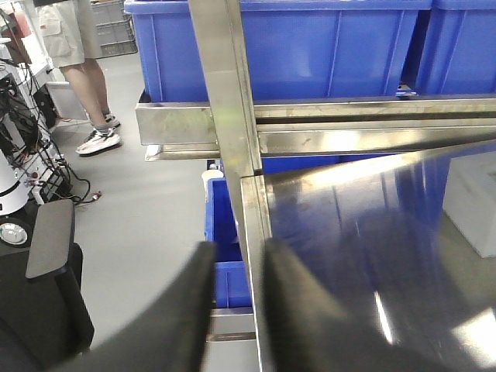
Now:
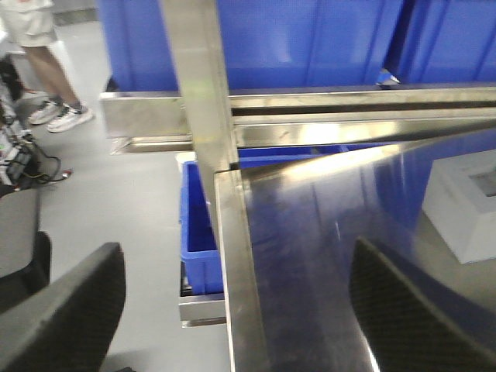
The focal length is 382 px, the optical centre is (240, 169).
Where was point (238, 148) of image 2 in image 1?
[262, 155]
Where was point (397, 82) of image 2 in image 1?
[415, 94]
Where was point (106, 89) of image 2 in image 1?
[140, 101]
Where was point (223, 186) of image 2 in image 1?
[248, 189]
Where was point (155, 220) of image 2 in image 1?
[179, 241]
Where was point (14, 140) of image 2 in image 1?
[48, 163]
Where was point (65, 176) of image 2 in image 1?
[94, 198]
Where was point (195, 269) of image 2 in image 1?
[220, 280]
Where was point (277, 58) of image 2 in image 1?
[299, 73]
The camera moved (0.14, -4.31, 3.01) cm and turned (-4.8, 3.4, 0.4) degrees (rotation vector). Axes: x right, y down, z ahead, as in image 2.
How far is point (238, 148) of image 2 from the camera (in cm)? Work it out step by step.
Match in image 1: (262, 155)
Lens distortion: small
Corrected for the turn = (262, 155) rotated by (4.8, -3.4, -0.4) degrees = (239, 123)
Parallax in y = 123 - 148 = -25 px
Pixels from centre = 123 - 169 = -46 px
Depth = (focal length * move down - pixels from centre * move ahead) / parallax = (382 * (-4.31) - (-46) * 3.01) / (-25) = (-1646.42 - (-138.46)) / (-25) = -1507.96 / (-25) = 60.3 cm
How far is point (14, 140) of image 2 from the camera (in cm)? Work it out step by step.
Match in image 1: (48, 163)
Lens distortion: small
Corrected for the turn = (48, 163) rotated by (4.8, -3.4, -0.4) degrees = (18, 132)
Parallax in y = 132 - 140 = -8 px, too small to triangulate
Estimated depth ≈ 180.2 cm
